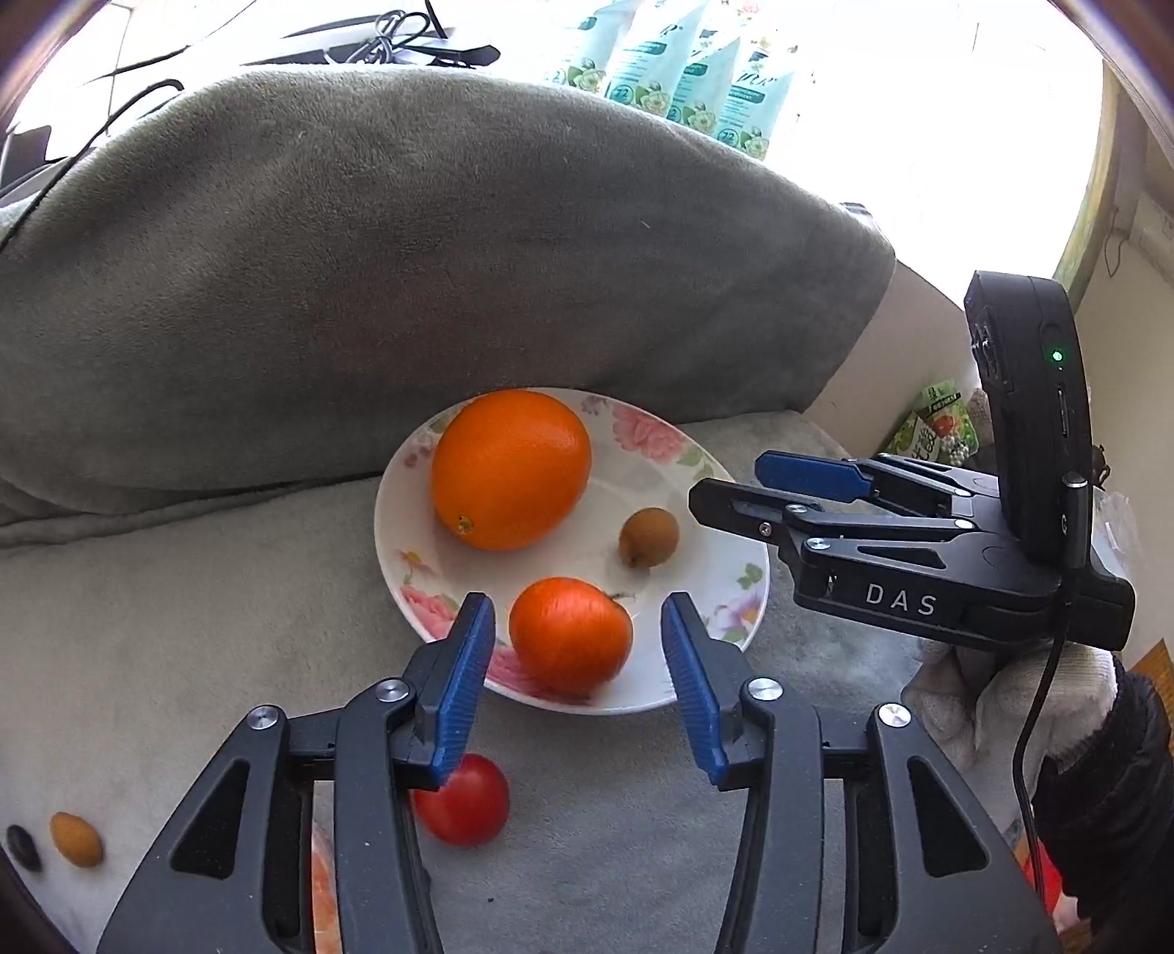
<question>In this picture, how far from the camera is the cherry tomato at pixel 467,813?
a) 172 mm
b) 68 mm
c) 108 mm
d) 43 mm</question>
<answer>c)</answer>
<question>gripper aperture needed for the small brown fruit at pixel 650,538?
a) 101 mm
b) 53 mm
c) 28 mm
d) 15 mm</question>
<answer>c)</answer>
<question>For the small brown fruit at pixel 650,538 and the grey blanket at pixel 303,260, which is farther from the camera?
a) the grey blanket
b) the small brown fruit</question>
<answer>b)</answer>
